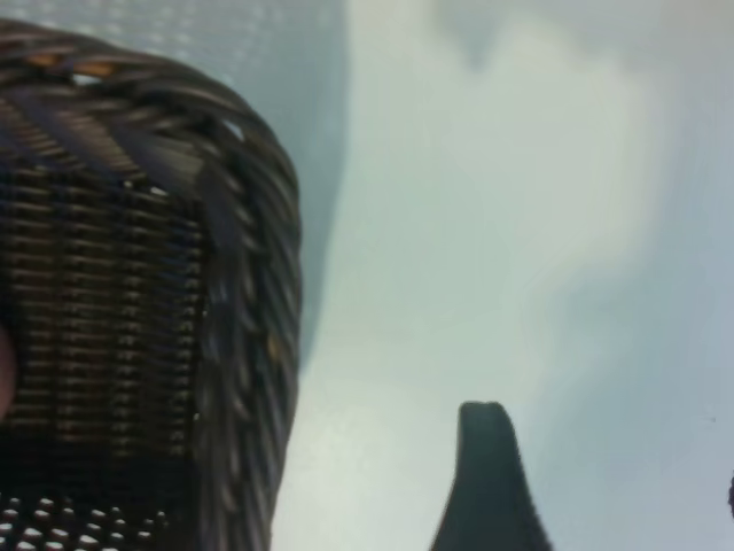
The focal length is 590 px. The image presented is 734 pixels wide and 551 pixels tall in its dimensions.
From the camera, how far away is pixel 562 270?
0.864ft

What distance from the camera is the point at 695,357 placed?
26.8 centimetres

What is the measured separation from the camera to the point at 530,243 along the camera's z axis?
262mm

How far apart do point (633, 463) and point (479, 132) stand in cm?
16.8

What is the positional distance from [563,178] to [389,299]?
3.66 inches

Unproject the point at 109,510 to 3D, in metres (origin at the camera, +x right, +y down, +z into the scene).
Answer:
(-0.115, 0.109, 0.261)

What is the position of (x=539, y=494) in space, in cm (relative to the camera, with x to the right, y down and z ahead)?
(7.9, 10.9, 27.8)

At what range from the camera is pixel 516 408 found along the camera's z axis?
0.27 meters

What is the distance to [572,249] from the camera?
262mm

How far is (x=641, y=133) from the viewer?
10.03 inches

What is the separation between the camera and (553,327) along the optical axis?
26.8 centimetres

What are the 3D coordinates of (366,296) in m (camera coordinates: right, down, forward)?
(-0.002, 0.015, 0.267)

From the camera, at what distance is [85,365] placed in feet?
0.84

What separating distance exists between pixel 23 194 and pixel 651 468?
300mm

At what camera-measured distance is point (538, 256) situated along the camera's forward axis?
10.35 inches

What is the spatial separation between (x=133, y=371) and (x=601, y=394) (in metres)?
0.21

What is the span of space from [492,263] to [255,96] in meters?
0.13

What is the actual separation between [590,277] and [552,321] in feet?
0.09
